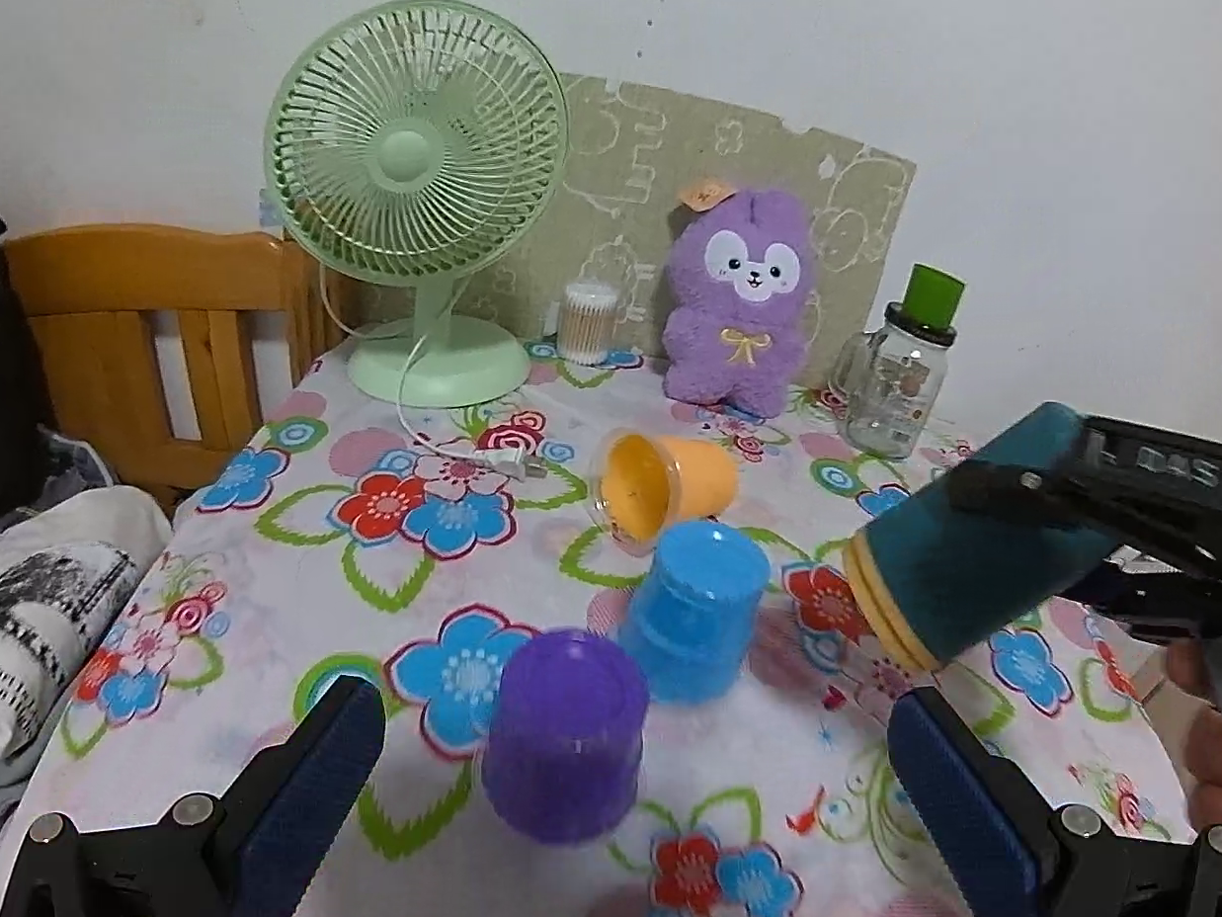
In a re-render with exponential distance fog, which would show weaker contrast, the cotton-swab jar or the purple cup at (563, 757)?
The cotton-swab jar
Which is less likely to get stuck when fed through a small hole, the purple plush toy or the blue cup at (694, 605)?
The blue cup
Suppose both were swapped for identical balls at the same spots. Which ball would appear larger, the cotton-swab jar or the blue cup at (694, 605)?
The blue cup
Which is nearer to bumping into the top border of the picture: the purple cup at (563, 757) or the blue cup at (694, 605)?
The blue cup
